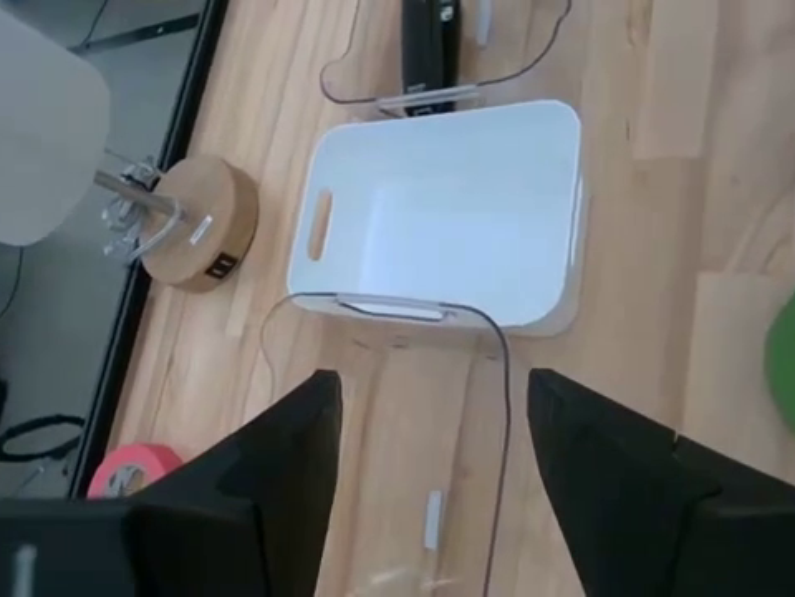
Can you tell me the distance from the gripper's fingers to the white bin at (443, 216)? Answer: 0.330 m.
